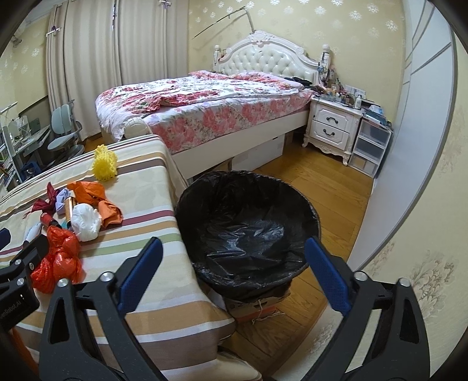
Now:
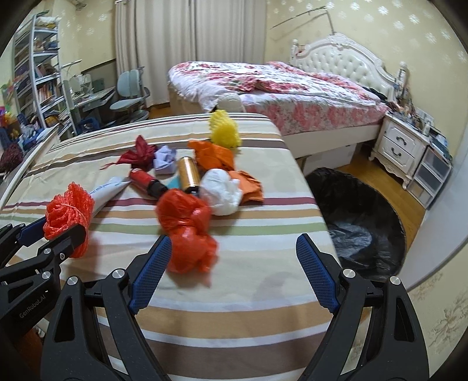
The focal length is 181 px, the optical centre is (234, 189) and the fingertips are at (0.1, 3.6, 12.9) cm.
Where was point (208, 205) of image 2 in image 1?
[75, 234]
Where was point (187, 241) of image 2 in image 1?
[58, 264]
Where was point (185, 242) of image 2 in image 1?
[58, 265]
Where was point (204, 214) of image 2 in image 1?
[70, 242]
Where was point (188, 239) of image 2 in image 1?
[59, 263]
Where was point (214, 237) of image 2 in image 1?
[83, 259]
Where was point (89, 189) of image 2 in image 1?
[22, 235]
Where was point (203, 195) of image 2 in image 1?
[71, 227]
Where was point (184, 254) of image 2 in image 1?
[58, 274]
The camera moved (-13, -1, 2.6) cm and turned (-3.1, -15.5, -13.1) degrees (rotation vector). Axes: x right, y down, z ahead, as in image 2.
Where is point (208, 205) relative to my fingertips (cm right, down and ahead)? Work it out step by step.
Same point in image 1: (75, 234)
Lens distortion: too large to triangulate
Depth by eye ≈ 17.3 cm
Right of the camera = (x - centre x) * depth / focal length = (208 - 234) * 17.3 / 181 = -2.5 cm
Down from the camera = (y - centre y) * depth / focal length = (205 - 189) * 17.3 / 181 = 1.5 cm
From the fingertips = (right, down, depth) - fingertips = (-2.5, 1.5, 17.3) - (0.1, 3.6, 12.9) = (-2.6, -2.1, 4.4) cm
Between the fingers? no
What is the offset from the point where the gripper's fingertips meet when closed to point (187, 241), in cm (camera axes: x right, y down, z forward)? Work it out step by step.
Same point in image 1: (58, 264)
Lens distortion: too large to triangulate
Depth by eye ≈ 13.7 cm
Right of the camera ≈ -3.8 cm
Down from the camera ≈ 4.2 cm
From the fingertips = (right, down, depth) - fingertips = (-3.8, 4.2, 13.7) - (0.1, 3.6, 12.9) = (-3.9, 0.6, 0.8) cm
Between the fingers? maybe
